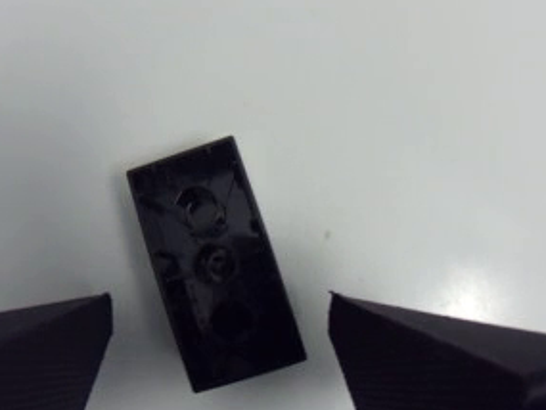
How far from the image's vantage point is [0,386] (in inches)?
2.28

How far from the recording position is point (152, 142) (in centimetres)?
13.9

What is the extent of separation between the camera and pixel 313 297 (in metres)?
0.13

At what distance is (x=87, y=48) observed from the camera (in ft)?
0.47

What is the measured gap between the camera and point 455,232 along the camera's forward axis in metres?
0.14

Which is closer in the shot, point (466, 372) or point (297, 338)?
point (466, 372)

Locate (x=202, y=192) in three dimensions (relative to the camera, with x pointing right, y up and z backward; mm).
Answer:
(-19, 3, -117)

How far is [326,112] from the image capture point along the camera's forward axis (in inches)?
5.61

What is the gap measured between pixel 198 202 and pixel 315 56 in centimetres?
6.8

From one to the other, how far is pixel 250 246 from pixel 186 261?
0.057 feet

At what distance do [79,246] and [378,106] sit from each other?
0.11 meters

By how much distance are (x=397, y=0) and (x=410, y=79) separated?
0.03 metres

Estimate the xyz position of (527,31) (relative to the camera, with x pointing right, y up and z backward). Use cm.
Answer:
(11.0, 7.1, -15.1)

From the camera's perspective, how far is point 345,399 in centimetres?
12.8

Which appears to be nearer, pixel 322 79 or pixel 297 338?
pixel 297 338

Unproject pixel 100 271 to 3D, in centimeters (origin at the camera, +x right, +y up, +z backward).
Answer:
(-5.5, -2.2, -13.2)

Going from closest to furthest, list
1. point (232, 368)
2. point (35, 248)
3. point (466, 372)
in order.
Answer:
1. point (466, 372)
2. point (232, 368)
3. point (35, 248)

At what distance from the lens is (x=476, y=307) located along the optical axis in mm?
134

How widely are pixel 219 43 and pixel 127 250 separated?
78 millimetres

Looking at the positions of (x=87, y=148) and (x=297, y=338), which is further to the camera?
(x=87, y=148)

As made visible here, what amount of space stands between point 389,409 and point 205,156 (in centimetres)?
7.9

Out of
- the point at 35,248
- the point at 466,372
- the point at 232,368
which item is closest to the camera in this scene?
the point at 466,372

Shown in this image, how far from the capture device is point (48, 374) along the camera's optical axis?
7.7cm
